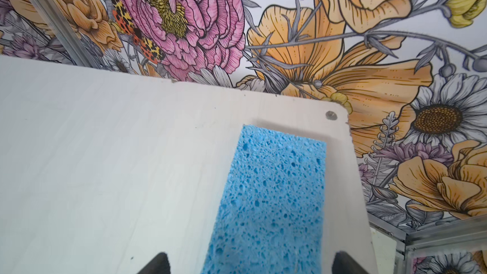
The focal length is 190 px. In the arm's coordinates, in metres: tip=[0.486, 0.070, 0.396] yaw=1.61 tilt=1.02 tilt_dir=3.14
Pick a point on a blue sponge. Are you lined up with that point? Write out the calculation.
Blue sponge: pixel (261, 269)
Where the gripper would land if it went straight down: (246, 266)
Error right in the picture: about 0.009 m
Error up in the picture: about -0.001 m
Picture right, in the arm's axes = (cos(yaw), sin(yaw)) = (cos(1.61), sin(1.61)) = (-0.039, 0.999)
Picture up, in the arm's axes = (-sin(yaw), cos(yaw)) = (-0.999, -0.039)
Move = error right * picture right + error up * picture up = 0.009 * (-0.039, 0.999) + (-0.001) * (-0.999, -0.039) = (0.001, 0.009) m
Target = tip + move = (0.486, 0.070) + (0.001, 0.009) = (0.487, 0.079) m
Distance to move = sqrt(0.001^2 + 0.009^2) = 0.009 m
Lined up (within 0.02 m)? 0.009 < 0.02, so yes
